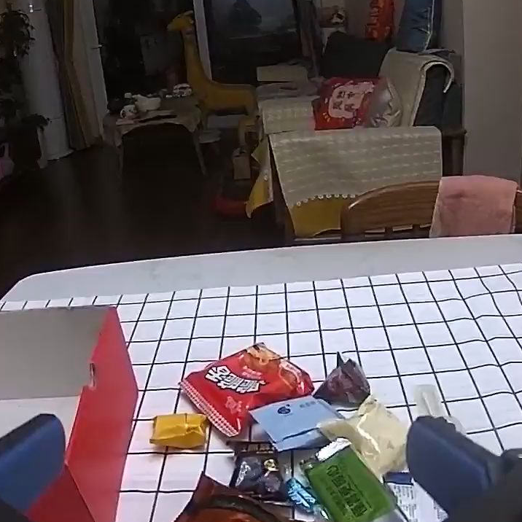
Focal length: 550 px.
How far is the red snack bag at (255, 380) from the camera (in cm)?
55.0
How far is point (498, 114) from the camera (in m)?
2.098
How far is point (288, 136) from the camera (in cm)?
214.3
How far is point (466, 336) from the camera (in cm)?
59.1
